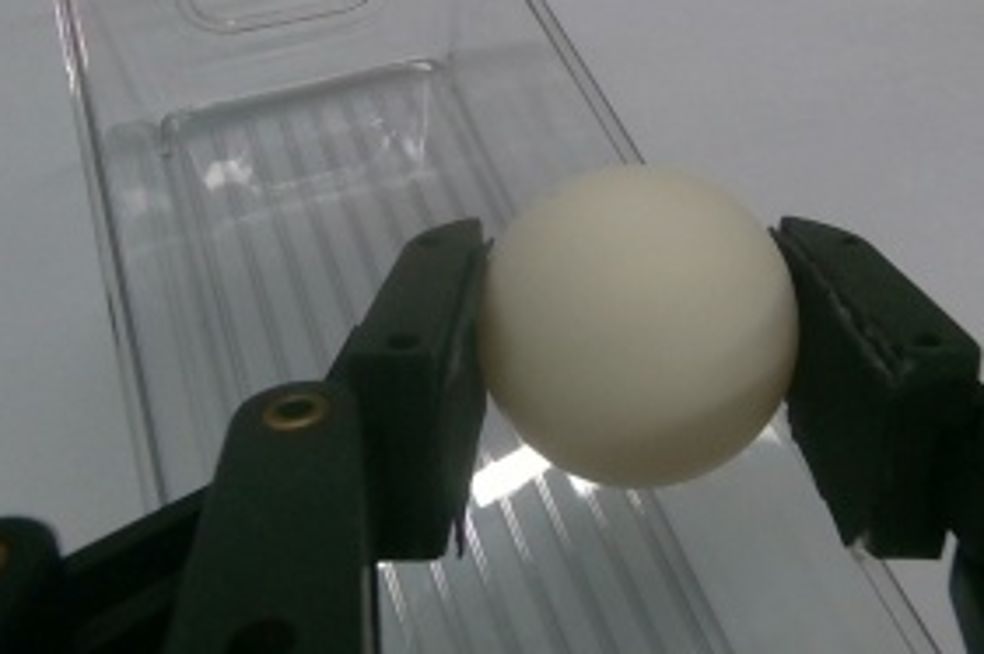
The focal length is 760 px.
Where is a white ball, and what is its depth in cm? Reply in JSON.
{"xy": [674, 372], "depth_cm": 7.8}
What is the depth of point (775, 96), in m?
0.276
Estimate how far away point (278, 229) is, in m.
0.221
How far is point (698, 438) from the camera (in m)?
0.081
